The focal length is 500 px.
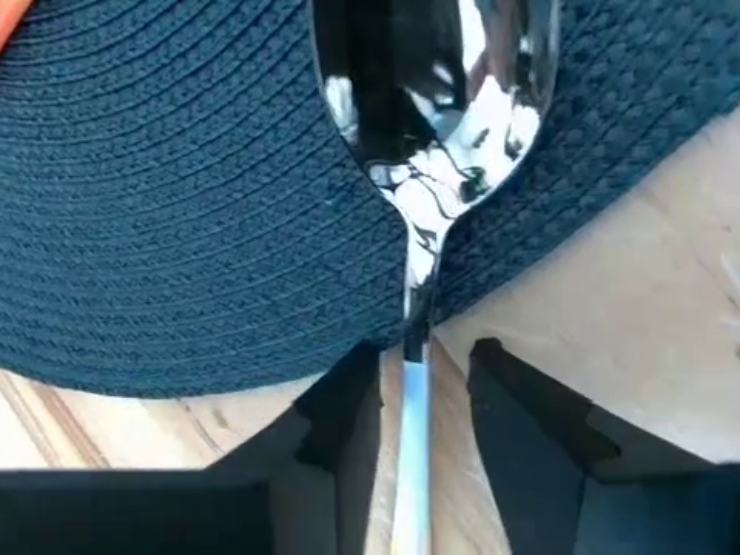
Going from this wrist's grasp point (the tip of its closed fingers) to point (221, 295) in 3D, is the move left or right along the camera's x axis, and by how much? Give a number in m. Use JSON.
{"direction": "left", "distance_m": 0.047}

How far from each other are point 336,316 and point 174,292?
39 millimetres

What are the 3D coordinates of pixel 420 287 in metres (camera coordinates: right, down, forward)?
(0.010, 0.002, 0.100)

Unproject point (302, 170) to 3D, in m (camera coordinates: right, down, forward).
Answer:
(-0.014, -0.022, 0.105)

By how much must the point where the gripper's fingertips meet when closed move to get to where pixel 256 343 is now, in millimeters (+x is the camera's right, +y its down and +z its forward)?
(-38, -4, 2)

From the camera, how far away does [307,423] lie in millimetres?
68

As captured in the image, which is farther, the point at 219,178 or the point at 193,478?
the point at 219,178

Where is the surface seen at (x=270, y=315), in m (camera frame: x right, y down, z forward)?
(-0.022, 0.008, 0.110)

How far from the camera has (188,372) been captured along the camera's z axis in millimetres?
116

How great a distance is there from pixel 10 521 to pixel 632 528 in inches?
2.15

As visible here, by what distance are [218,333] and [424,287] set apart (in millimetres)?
48

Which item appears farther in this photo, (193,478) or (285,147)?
(285,147)

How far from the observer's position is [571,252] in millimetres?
92

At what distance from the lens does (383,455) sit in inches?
4.23

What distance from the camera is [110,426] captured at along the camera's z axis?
0.12 m

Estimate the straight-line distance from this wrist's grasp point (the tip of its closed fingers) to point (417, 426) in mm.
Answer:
13

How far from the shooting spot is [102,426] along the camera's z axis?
124 millimetres

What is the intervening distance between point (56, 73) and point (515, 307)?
10.8cm

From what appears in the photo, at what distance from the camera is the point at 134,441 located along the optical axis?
12.2cm

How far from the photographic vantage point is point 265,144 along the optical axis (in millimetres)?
105

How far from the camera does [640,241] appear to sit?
8.6 cm

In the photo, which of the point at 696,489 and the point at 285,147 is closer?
the point at 696,489

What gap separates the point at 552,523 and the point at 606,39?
78 millimetres

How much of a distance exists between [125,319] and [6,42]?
0.07 meters

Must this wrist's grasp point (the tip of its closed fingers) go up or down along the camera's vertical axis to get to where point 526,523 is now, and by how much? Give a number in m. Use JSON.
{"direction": "down", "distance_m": 0.019}

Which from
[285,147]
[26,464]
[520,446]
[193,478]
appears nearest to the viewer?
[193,478]

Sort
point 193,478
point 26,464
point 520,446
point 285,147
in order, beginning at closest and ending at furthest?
point 193,478, point 520,446, point 285,147, point 26,464
